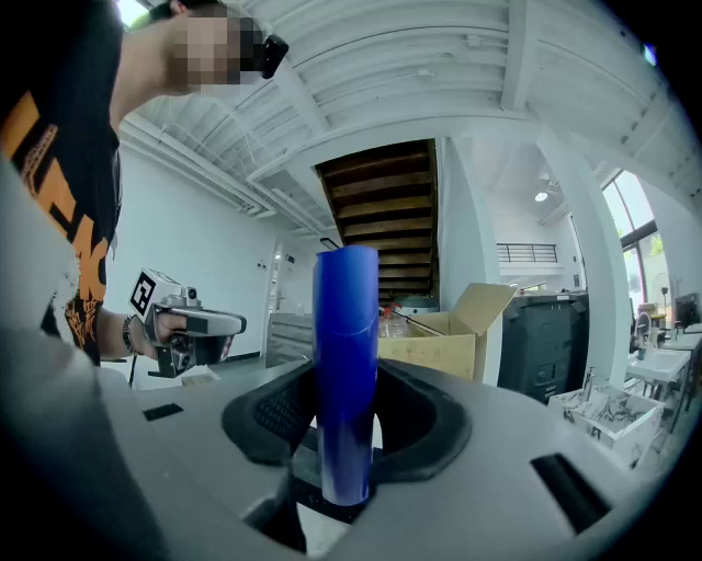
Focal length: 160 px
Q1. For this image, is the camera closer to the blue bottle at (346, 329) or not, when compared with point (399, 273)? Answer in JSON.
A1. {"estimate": true}

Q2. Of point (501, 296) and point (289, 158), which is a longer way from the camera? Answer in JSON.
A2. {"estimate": "point (289, 158)"}

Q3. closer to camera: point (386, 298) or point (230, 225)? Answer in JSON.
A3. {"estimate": "point (230, 225)"}

